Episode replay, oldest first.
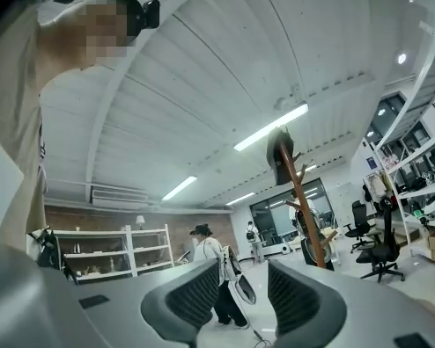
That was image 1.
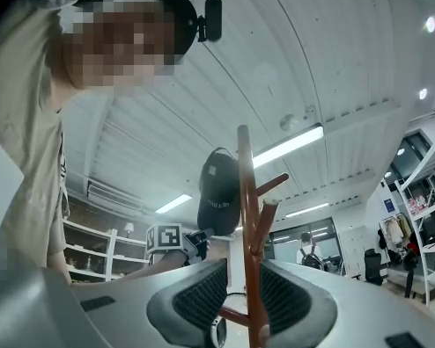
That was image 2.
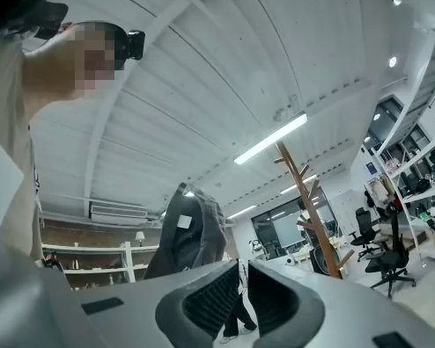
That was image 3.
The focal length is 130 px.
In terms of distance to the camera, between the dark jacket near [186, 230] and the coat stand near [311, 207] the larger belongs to the coat stand.
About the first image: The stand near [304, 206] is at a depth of 0.44 metres.
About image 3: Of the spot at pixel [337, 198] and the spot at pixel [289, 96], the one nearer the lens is the spot at pixel [289, 96].
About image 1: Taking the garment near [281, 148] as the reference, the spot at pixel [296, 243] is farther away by 2.08 metres.
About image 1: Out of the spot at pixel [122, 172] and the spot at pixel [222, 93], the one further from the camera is the spot at pixel [122, 172].
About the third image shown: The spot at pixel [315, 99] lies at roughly 1.58 metres from the camera.
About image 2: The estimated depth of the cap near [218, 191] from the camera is 0.43 metres.
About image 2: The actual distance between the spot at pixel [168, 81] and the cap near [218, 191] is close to 1.40 metres.
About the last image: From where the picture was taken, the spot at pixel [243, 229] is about 5.19 metres away.
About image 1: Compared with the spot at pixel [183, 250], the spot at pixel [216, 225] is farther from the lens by 1.58 metres.
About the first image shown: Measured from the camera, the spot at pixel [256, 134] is 1.80 metres away.
